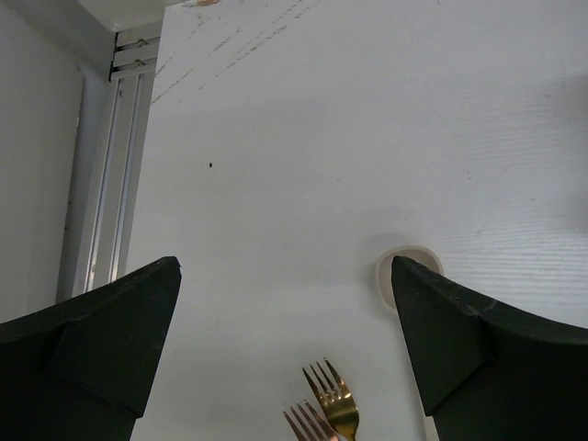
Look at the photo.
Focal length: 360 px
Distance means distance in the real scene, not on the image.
Between point (x=11, y=225) and point (x=274, y=369), how far is it? I'd say 34.1 centimeters.
Between point (x=292, y=181) and point (x=149, y=243), how far is it? I'd say 14.9 centimeters.
Between point (x=31, y=238) and point (x=1, y=175), how far is it? I'd say 7.6 centimeters.
Can you tell how far point (x=11, y=225) is from the camera? It's 39.5 centimeters away.
From the camera, how far is point (x=149, y=243)? 33.8 centimeters or so.
For point (x=31, y=238) and point (x=274, y=369), which is farther from the camera? I think point (x=31, y=238).
